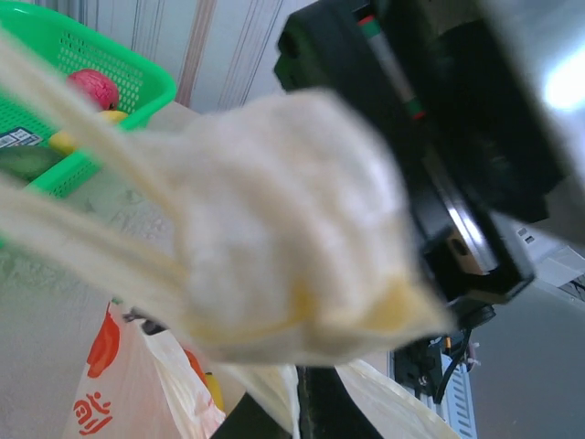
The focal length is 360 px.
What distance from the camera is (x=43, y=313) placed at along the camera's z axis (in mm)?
338

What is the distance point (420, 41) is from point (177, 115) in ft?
2.035

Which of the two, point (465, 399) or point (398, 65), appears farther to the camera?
point (465, 399)

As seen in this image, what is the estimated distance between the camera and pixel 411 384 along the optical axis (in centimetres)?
45.1

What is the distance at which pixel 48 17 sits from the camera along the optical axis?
0.509m

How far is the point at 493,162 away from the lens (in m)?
0.085

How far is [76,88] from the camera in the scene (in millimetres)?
490

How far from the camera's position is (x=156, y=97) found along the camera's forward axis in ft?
1.741

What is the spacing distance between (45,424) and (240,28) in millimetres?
613

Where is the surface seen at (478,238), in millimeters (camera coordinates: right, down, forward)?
(54, 6, 100)

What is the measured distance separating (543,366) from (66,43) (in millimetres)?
914

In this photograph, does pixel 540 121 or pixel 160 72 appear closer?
pixel 540 121

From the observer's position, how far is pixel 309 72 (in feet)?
0.319

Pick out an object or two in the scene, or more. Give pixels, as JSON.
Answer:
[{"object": "handle", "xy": [292, 238]}]

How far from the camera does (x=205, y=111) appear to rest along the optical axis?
73.5 centimetres

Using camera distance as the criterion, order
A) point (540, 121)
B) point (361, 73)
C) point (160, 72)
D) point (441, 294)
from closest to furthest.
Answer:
point (540, 121)
point (361, 73)
point (441, 294)
point (160, 72)

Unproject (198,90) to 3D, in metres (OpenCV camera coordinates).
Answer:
(-0.180, -0.254, 0.709)

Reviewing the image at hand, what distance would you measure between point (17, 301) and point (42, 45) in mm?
402
